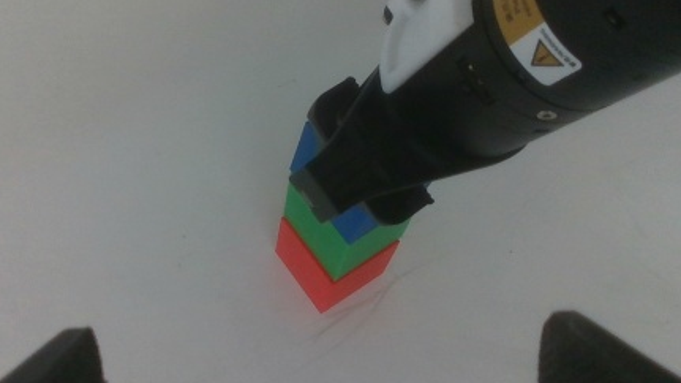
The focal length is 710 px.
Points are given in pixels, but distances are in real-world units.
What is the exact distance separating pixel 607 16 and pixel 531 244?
31.9 centimetres

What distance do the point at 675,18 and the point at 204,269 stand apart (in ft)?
1.068

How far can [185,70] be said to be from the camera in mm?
507

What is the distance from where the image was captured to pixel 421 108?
23.3 cm

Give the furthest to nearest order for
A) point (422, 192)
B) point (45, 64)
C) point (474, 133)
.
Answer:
point (45, 64) > point (422, 192) > point (474, 133)

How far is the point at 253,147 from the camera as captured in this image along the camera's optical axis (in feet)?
1.578

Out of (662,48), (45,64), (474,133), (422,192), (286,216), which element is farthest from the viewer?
(45,64)

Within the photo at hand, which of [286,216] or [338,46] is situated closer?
[286,216]

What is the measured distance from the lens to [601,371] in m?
0.098

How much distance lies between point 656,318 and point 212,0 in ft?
1.245

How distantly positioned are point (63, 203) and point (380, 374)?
0.222m

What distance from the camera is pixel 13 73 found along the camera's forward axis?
488 millimetres

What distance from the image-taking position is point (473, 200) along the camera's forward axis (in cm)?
48.5

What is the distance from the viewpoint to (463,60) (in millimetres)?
209

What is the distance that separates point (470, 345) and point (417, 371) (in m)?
0.037

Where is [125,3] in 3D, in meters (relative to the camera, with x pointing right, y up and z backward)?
(-0.161, 0.141, -0.531)

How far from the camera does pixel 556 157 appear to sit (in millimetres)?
511

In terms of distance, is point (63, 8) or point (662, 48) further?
point (63, 8)

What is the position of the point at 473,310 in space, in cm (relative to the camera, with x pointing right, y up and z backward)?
(8.1, -7.3, -44.3)

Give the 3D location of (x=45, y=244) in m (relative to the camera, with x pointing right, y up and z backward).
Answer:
(-0.180, -0.032, -0.428)

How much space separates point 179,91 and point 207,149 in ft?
0.173

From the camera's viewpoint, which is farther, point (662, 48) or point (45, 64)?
point (45, 64)

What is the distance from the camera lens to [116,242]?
0.435 m
